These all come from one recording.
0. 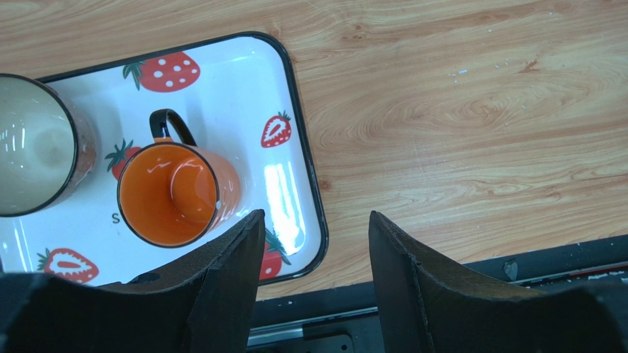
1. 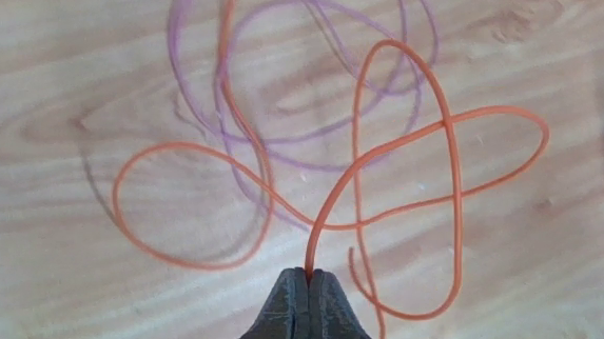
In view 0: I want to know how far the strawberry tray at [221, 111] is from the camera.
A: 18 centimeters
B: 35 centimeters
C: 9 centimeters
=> B
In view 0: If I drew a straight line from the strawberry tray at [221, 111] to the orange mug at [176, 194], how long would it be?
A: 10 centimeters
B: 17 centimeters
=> A
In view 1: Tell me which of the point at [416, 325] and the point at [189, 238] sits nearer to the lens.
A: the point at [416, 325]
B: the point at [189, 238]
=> B
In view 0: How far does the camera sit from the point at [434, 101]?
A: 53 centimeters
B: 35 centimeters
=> B
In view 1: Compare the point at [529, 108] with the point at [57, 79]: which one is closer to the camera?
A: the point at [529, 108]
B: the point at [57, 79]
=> B
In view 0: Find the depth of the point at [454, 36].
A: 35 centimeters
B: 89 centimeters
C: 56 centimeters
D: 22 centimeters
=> A
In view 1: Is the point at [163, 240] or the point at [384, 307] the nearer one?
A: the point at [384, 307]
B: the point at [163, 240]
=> B
